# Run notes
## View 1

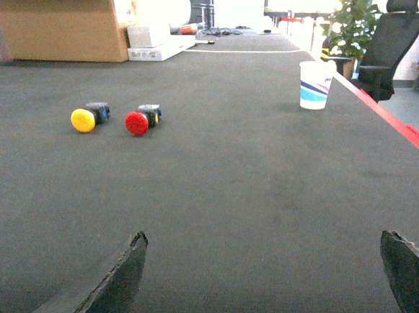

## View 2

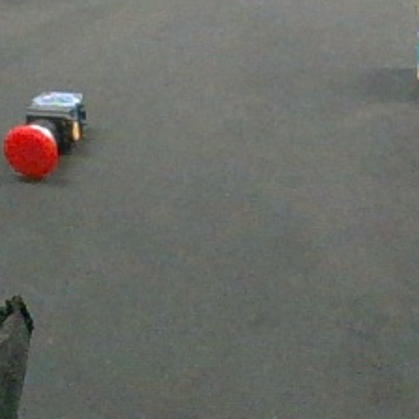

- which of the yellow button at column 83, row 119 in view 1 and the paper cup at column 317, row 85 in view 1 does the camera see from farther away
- the paper cup
